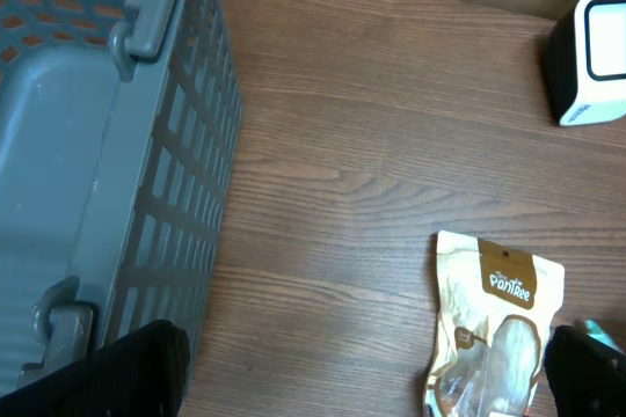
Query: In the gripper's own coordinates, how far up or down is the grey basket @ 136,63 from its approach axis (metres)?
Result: 0.058 up
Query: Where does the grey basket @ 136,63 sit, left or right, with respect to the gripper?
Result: left
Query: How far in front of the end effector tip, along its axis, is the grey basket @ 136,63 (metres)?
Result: 0.106
